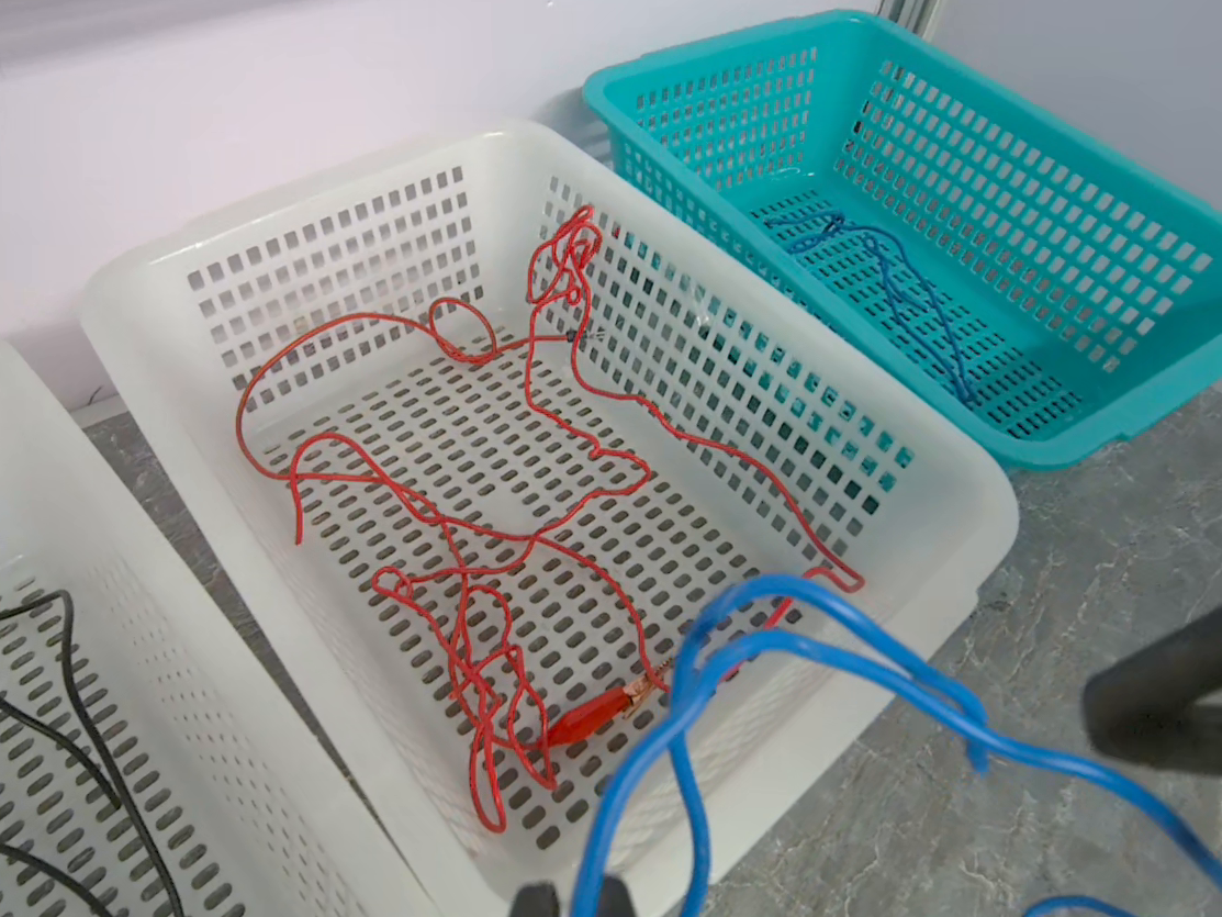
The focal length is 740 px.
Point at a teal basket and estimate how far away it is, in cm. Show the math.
Position in the image: (1197, 234)
Endpoints: (647, 55), (1199, 392)
Span in pixels = √((1199 - 647)² + (392 - 55)²) = 647 px
Physical span ≈ 35.6 cm
Depth = focal length · physical span / span in pixels = 740 · 35.6 / 647 = 40.7 cm
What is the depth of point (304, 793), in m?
0.22
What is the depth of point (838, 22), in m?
0.53
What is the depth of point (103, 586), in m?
0.32
